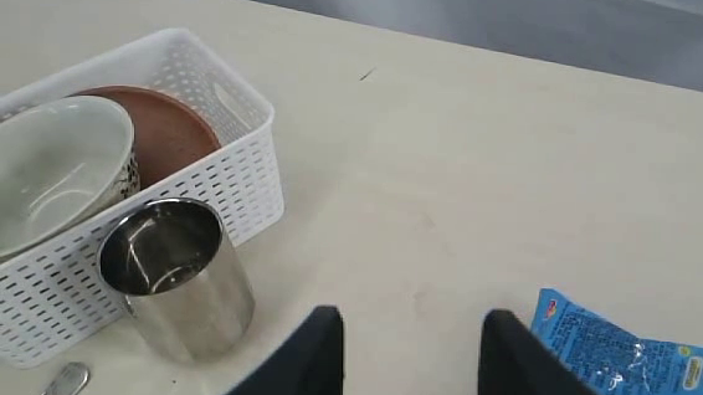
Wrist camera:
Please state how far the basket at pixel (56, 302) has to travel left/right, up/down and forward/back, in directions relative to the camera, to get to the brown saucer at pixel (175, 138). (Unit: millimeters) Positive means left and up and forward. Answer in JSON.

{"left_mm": -33, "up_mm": 101, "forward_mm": 93}

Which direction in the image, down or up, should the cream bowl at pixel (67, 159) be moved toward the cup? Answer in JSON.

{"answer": "down"}

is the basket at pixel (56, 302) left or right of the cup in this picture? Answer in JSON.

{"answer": "left"}

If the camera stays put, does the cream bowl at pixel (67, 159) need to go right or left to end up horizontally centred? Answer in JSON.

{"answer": "right"}

